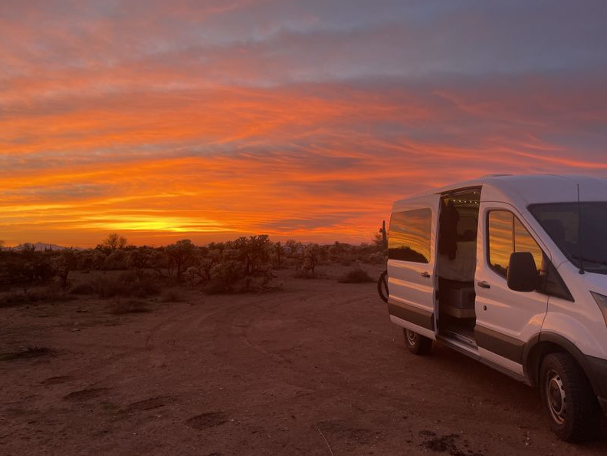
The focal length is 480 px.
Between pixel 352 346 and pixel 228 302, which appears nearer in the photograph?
pixel 352 346

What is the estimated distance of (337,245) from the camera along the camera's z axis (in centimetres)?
5476

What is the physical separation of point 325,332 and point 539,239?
22.1 feet

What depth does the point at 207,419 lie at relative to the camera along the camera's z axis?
5.71 meters

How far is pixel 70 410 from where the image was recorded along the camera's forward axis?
6.21m

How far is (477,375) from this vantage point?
7437 mm

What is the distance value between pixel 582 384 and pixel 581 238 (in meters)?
1.49

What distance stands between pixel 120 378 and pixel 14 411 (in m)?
1.67

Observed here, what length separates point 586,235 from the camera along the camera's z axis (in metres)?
5.24

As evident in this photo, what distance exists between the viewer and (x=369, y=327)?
11600 millimetres

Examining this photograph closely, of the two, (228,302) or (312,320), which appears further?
(228,302)

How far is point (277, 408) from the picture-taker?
6.03 meters

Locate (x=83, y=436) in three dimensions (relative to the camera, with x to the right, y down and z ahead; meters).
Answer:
(-2.43, 2.30, 5.34)

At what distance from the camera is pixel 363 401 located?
6.20m

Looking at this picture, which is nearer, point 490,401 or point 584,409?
point 584,409

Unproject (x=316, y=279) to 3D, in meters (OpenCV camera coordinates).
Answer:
(0.71, 2.76, 25.80)

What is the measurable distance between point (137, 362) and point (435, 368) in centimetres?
519

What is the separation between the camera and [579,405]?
4608mm

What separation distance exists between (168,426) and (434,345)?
5.81m

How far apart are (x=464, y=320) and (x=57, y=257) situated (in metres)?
20.4

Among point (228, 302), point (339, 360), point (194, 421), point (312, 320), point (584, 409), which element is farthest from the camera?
point (228, 302)

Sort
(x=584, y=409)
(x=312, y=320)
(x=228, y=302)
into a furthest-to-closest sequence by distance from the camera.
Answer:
(x=228, y=302) > (x=312, y=320) > (x=584, y=409)

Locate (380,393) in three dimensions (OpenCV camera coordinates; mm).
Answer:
(1041, 2233, 6540)
